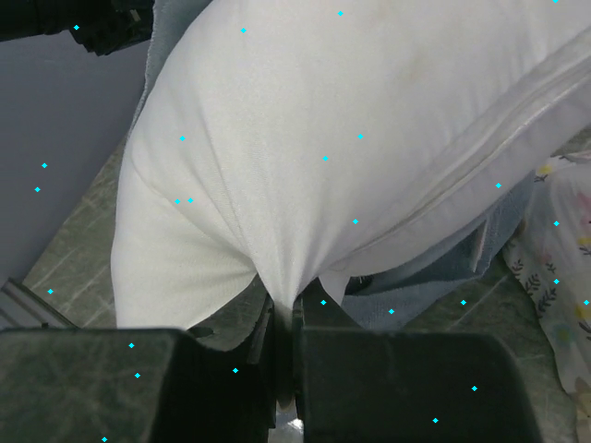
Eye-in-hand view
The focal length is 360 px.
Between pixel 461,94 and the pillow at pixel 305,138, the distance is 2.3 inches.
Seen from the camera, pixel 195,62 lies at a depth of 5.2 inches.
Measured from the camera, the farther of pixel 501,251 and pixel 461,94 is pixel 501,251.
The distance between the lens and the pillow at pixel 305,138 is 4.6 inches.
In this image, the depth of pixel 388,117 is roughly 4.8 inches.
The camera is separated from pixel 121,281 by 5.9 inches.
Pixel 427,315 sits 17.6 inches from the camera.
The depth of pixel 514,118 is 5.1 inches.
